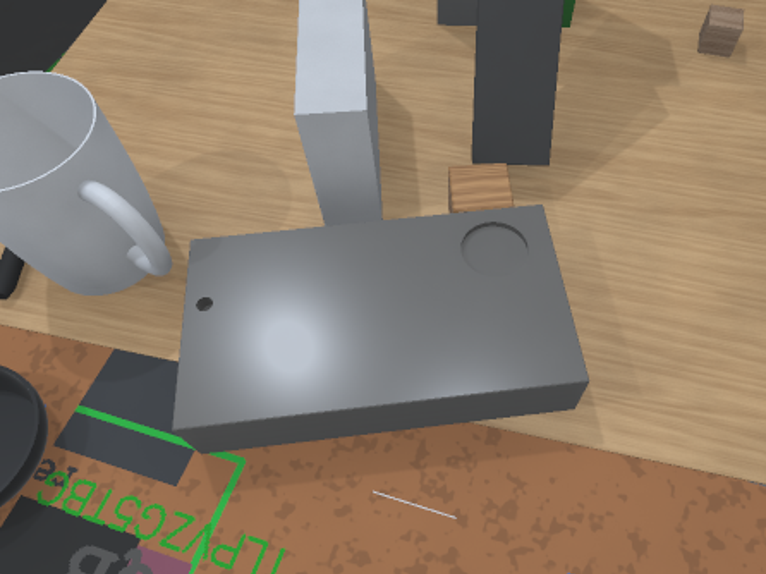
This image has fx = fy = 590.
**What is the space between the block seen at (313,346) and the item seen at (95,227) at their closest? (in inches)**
0.3

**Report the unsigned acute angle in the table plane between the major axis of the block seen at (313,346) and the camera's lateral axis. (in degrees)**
4

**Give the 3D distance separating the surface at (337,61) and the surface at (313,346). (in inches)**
5.6

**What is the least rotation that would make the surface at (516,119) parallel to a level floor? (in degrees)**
52

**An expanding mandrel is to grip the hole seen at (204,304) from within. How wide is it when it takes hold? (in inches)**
0.3

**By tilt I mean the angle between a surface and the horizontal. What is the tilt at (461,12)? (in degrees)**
90

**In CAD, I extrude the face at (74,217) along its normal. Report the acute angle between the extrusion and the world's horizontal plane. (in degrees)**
1

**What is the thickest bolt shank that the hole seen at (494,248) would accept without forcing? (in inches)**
1.3

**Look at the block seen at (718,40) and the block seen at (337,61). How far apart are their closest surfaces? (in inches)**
9.0

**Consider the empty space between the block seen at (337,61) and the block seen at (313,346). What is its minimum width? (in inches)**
1.0

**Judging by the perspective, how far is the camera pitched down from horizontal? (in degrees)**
57

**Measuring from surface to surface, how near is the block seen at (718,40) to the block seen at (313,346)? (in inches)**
8.3

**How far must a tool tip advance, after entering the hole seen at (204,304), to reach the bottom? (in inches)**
0.3

